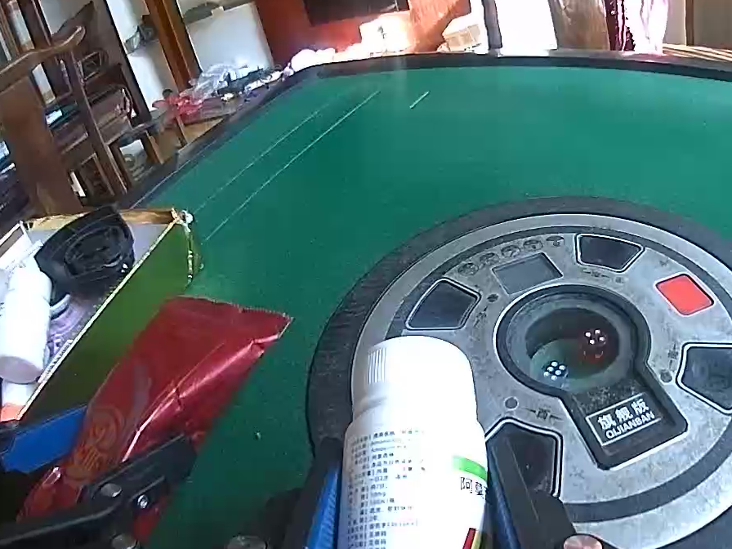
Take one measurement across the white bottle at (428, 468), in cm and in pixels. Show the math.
Actual size ≈ 3.1 cm
Edges: (342, 468), (488, 468)
Size in pixels = 488 - 342 = 146 px
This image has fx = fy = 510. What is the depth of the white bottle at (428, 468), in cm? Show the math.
Distance from the camera = focal length · actual size / size in pixels = 510 · 3.1 / 146 = 10.8 cm
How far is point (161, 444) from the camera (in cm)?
16.3
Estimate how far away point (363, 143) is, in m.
0.410
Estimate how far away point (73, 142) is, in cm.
128.6
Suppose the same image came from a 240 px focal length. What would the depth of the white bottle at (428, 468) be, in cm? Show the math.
Distance from the camera = focal length · actual size / size in pixels = 240 · 3.1 / 146 = 5.1 cm
